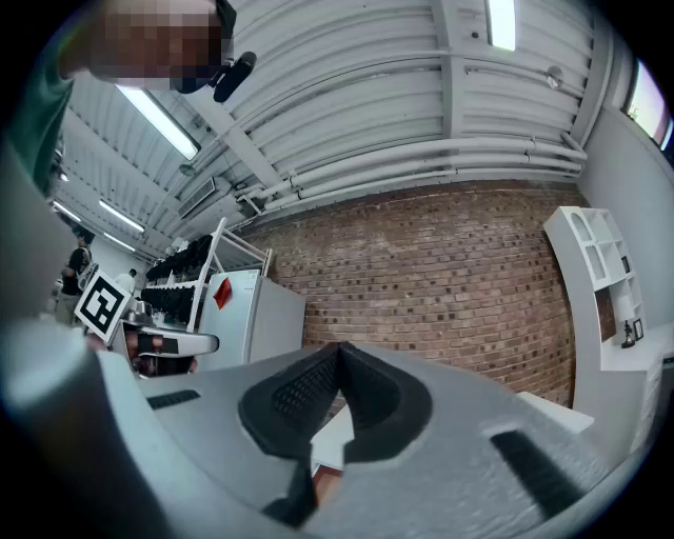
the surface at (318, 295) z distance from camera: 51.3 inches.
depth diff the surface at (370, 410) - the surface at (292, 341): -37.3 inches.
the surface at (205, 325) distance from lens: 31.7 inches.
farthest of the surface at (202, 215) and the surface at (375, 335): The surface at (202, 215).
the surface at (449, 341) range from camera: 32.6 inches.
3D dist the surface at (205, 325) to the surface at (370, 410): 46.5 inches.
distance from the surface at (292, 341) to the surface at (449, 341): 40.9 inches.
